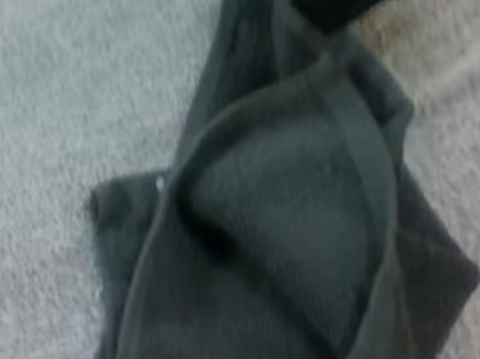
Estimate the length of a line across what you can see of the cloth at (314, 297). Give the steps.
Real size ≈ 15.1 cm
Opposite edges: (101, 187), (432, 358)
Size in pixels = √((432 - 101)² + (358 - 187)²) = 373 px
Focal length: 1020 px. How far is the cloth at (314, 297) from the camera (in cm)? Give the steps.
Depth = focal length · real size / size in pixels = 1020 · 15.1 / 373 = 41.3 cm
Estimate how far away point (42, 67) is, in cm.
45.9
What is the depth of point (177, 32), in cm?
47.9
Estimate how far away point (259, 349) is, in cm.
39.5
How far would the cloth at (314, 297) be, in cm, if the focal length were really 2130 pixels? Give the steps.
Depth = focal length · real size / size in pixels = 2130 · 15.1 / 373 = 86.2 cm
